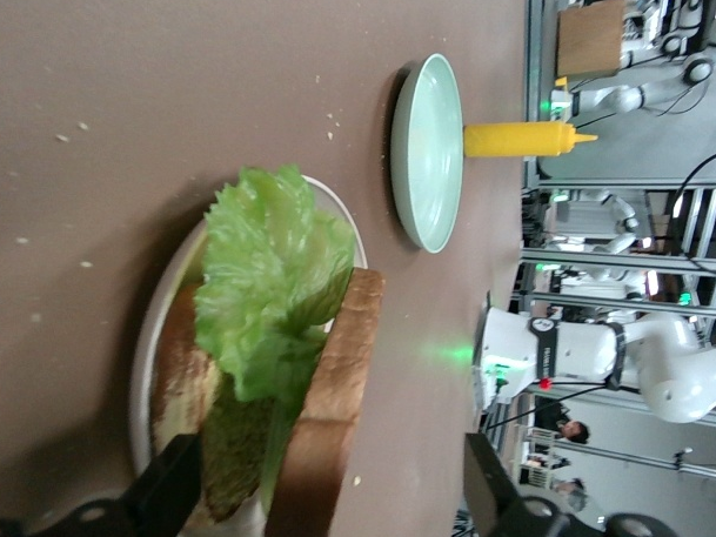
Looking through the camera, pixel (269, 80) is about 26 cm away.
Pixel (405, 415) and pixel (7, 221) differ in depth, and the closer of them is pixel (7, 221).
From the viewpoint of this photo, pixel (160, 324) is 18 cm away.
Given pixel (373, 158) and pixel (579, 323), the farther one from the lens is pixel (579, 323).
